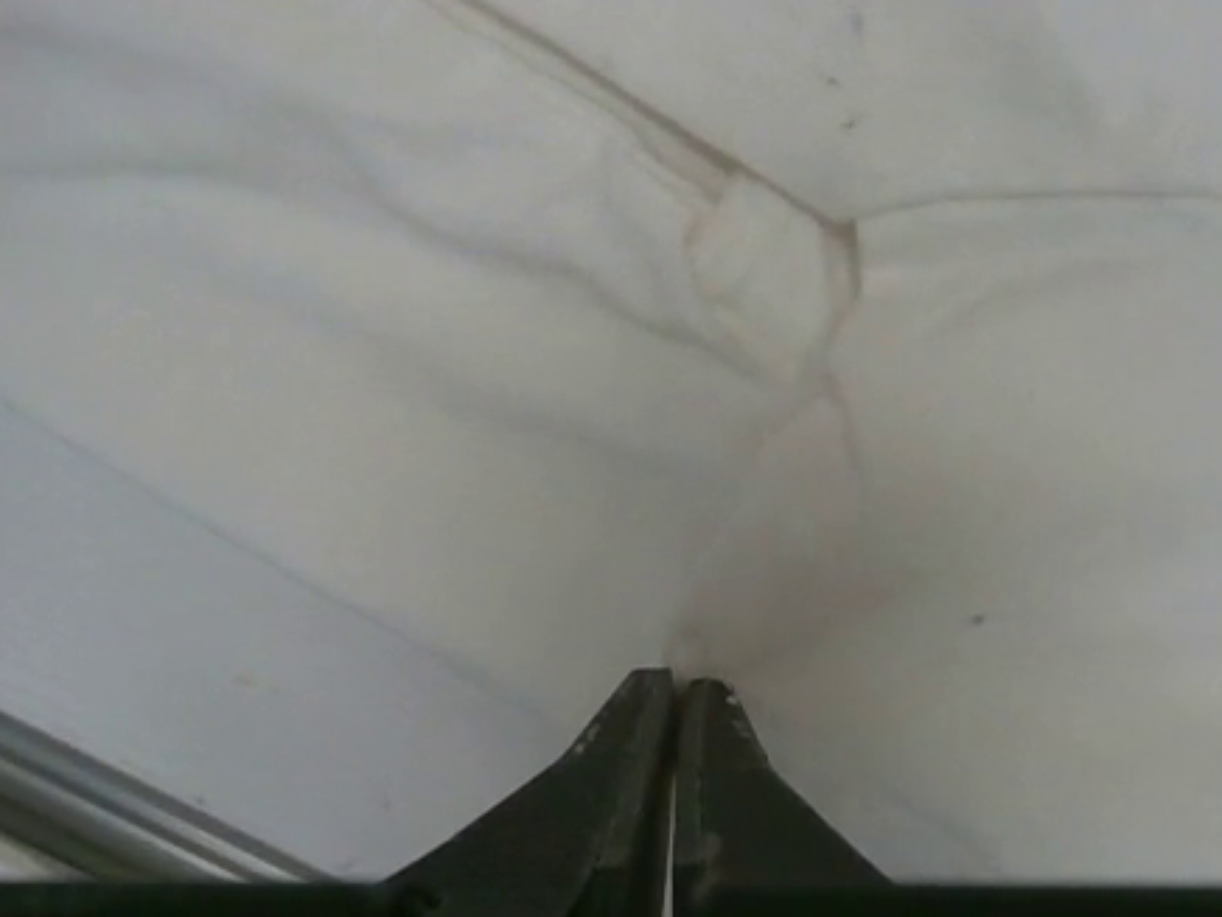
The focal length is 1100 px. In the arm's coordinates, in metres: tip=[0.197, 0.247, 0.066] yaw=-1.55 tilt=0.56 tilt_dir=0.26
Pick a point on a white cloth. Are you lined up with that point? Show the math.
White cloth: at (1125, 511)
Spot straight below the gripper: (737, 574)
Offset right in the picture: about 0.067 m
Offset up in the picture: about 0.015 m
Picture right, in the arm's axes = (cos(yaw), sin(yaw)) = (cos(-1.55), sin(-1.55)) = (0.021, -1.000)
Picture up, in the arm's axes = (-sin(yaw), cos(yaw)) = (1.000, 0.021)
Move = offset right * picture right + offset up * picture up = 0.067 * (0.021, -1.000) + 0.015 * (1.000, 0.021) = (0.016, -0.067) m
Goal = tip + move = (0.197, 0.247) + (0.016, -0.067) = (0.213, 0.180) m
Length of the move = sqrt(0.016^2 + (-0.067)^2) = 0.069 m
Lined up (within 0.02 m)? 0.069 >= 0.02, so no
